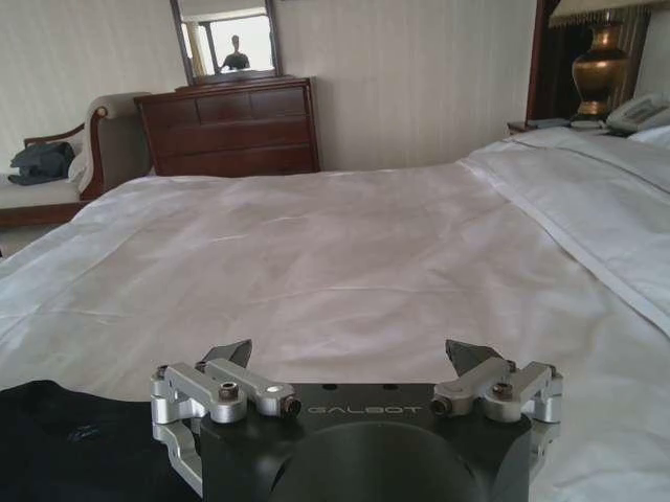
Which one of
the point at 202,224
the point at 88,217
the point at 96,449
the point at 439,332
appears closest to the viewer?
the point at 96,449

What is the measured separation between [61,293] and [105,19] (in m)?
3.074

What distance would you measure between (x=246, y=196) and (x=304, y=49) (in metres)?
2.278

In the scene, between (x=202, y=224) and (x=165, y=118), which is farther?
(x=165, y=118)

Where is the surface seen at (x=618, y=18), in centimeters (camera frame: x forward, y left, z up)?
(166.6, -118.1, 96.7)

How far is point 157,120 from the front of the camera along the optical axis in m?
2.712

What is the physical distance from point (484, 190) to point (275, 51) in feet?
7.961

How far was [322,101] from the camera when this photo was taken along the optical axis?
310.2cm

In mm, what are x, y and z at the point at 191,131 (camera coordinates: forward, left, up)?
(2735, 929, 822)

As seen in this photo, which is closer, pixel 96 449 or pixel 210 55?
pixel 96 449

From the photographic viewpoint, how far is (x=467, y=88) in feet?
9.914

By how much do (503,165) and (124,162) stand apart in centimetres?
260.7

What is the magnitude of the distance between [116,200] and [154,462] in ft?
3.407

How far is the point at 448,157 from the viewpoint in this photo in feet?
10.554

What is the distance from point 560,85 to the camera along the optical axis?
9.189ft

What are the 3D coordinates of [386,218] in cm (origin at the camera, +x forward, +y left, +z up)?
(87.0, -12.1, 7.6)

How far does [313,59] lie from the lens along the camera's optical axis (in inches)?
117.42

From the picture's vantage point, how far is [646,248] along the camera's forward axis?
538 mm

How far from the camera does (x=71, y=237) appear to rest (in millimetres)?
968

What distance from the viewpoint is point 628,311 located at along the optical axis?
510mm

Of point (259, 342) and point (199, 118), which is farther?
point (199, 118)

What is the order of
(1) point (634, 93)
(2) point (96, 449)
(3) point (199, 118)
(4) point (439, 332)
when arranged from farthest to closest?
(3) point (199, 118), (1) point (634, 93), (4) point (439, 332), (2) point (96, 449)

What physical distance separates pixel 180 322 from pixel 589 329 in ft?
1.727
